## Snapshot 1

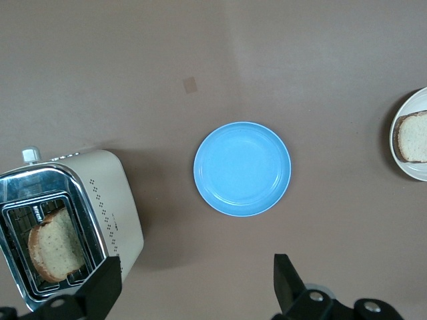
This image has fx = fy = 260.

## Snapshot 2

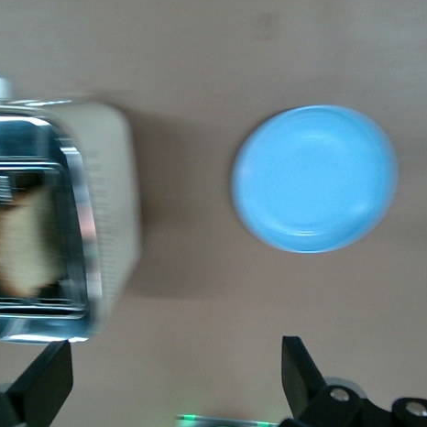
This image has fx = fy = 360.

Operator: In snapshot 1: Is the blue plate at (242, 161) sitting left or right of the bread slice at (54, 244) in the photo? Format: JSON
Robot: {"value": "right"}
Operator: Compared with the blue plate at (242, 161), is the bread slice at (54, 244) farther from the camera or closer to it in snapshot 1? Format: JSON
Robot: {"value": "closer"}
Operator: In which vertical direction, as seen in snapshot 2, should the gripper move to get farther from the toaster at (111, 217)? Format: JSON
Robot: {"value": "down"}
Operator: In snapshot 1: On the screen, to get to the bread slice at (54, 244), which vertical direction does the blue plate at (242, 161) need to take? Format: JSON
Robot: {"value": "down"}
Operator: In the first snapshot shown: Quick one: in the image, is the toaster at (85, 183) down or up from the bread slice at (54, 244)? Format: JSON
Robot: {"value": "up"}
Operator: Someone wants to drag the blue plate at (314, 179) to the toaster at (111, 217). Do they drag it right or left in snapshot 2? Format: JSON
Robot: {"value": "left"}
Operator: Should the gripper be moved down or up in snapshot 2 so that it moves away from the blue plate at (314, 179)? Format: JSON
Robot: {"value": "down"}
